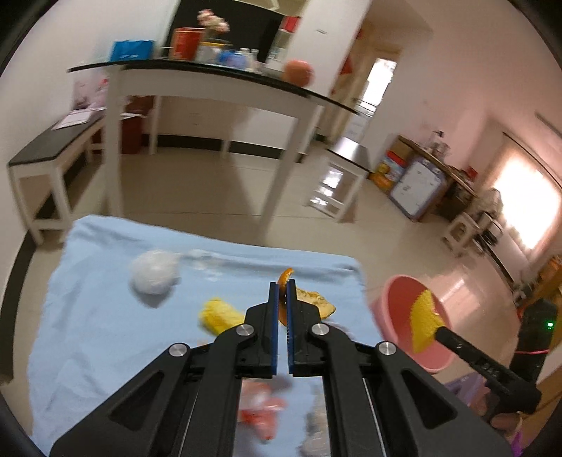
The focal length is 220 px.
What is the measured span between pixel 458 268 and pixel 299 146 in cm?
231.0

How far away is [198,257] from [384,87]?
3.035 m

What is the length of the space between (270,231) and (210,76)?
0.865 m

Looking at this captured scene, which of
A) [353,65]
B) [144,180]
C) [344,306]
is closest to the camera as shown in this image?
[344,306]

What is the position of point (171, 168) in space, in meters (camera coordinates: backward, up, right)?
(-1.323, 0.441, -0.764)

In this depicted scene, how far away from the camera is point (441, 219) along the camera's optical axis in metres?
2.714

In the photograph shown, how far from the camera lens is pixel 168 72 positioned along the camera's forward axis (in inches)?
14.96

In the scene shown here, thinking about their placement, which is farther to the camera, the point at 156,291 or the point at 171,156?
the point at 171,156

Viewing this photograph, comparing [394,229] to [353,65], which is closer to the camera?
[394,229]

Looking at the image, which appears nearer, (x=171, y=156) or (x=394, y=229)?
(x=171, y=156)

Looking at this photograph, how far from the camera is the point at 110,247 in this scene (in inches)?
9.80

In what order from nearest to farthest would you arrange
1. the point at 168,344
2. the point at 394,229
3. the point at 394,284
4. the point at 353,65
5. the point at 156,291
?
1. the point at 168,344
2. the point at 156,291
3. the point at 394,284
4. the point at 394,229
5. the point at 353,65

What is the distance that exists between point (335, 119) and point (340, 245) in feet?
8.576

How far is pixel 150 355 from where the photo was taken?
0.182 meters

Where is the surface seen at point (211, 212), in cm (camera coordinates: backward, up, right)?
(-114.4, 10.4, -38.4)

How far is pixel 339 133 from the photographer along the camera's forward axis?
3084mm

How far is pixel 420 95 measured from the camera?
197.3 cm

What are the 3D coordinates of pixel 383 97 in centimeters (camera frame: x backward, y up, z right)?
(-214.3, 171.4, 130.3)

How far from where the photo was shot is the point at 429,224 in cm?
231.8

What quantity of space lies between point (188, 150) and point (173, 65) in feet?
4.319

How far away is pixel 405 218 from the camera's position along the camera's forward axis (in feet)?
6.885

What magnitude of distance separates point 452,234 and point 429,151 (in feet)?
4.281

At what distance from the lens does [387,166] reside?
2.395m
